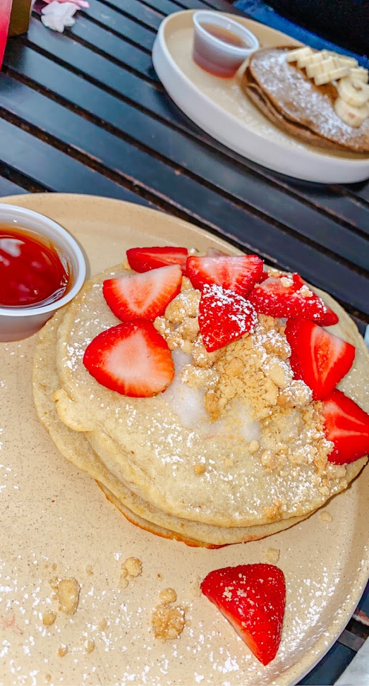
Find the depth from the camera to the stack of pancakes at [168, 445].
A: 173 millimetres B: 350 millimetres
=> B
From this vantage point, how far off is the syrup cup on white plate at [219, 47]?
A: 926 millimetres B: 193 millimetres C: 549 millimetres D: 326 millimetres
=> C
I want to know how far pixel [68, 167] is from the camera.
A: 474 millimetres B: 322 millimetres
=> A
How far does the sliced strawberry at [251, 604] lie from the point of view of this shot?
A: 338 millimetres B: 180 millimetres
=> A
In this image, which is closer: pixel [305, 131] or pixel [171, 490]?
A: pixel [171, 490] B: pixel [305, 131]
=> A
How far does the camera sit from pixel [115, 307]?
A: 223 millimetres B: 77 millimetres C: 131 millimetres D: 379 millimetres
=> D
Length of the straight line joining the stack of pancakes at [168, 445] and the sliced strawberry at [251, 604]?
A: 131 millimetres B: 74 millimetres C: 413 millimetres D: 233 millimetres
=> B
